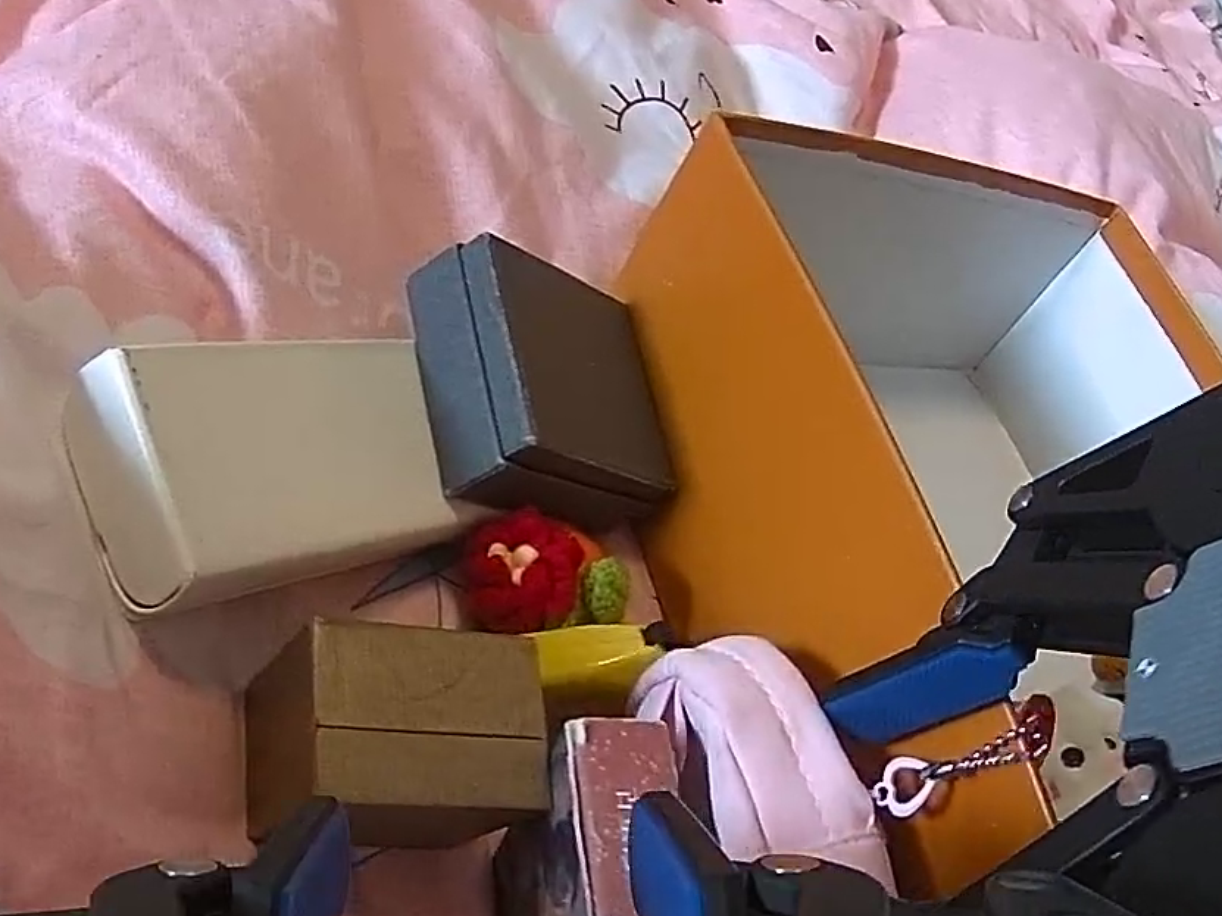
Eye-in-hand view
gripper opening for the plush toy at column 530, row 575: 4 cm
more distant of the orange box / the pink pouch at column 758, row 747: the orange box
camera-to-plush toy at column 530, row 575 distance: 31 cm
